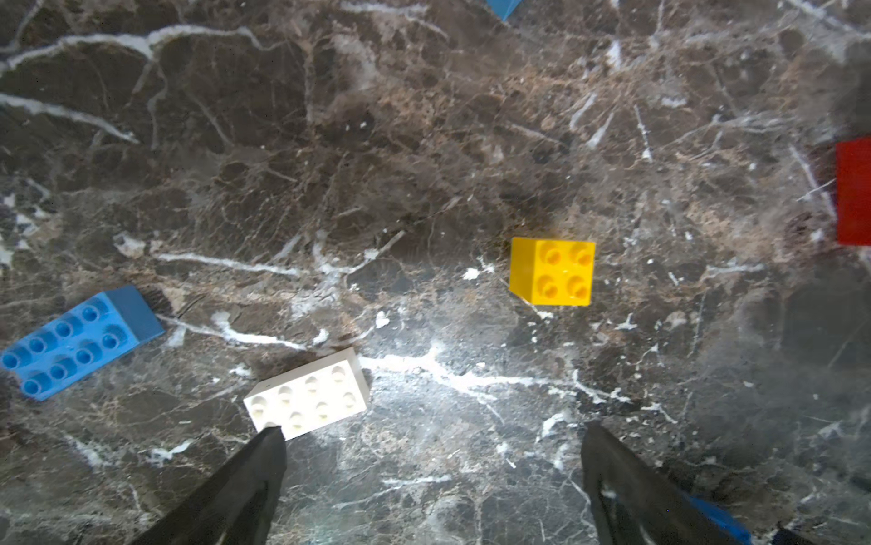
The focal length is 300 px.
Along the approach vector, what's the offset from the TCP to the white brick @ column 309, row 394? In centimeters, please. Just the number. 6.6
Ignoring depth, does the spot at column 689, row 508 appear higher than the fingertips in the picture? no
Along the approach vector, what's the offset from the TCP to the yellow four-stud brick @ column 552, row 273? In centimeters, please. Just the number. 7.7
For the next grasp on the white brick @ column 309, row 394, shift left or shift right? left
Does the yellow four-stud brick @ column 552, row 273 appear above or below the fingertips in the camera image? above
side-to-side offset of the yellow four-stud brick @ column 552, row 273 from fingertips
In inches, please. right by 2.4
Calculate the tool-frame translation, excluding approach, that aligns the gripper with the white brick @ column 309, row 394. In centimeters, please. left by 7.2; down by 5.1
